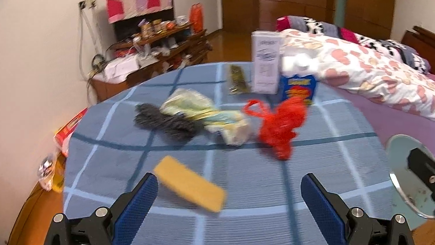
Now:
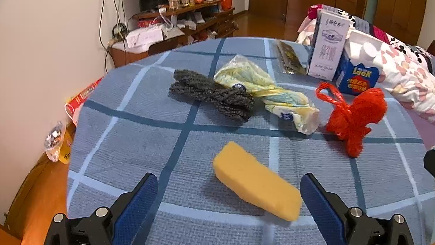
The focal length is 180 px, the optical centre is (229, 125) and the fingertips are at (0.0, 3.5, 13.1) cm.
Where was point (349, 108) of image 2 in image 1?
[273, 118]
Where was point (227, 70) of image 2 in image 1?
[171, 102]
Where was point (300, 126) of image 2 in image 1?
[229, 139]
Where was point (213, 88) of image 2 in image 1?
[163, 117]
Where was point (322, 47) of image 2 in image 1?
[260, 66]
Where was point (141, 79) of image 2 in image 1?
[113, 114]
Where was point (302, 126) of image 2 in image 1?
[231, 139]
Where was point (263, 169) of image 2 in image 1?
[189, 174]
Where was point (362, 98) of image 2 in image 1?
[281, 108]
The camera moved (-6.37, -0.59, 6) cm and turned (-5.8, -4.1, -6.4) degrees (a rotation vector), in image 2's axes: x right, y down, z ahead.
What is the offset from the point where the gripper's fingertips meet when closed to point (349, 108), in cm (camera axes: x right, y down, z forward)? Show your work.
Same point in image 1: (273, 118)
Lens distortion: too large to triangulate
Depth by eye ~ 17.7 cm
Right of the camera ~ 14.2 cm
Down from the camera ~ -2.0 cm
From the fingertips = (right, down, depth) - fingertips = (14.2, -2.0, 17.7) - (0.0, 3.5, 13.1) = (14.2, -5.5, 4.6) cm
Would closing now pinch that exact spot? no
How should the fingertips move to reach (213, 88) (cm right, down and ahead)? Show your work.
Same point in image 1: (163, 117)
Lens distortion: too large to triangulate
Depth by eye ~ 21.7 cm
Right of the camera = (x - centre x) * depth / focal length = (213 - 229) * 21.7 / 180 = -1.9 cm
Down from the camera = (y - centre y) * depth / focal length = (88 - 125) * 21.7 / 180 = -4.5 cm
From the fingertips = (right, down, depth) - fingertips = (-1.9, -4.5, 21.7) - (0.0, 3.5, 13.1) = (-1.9, -8.0, 8.6) cm
Would closing now pinch that exact spot? no
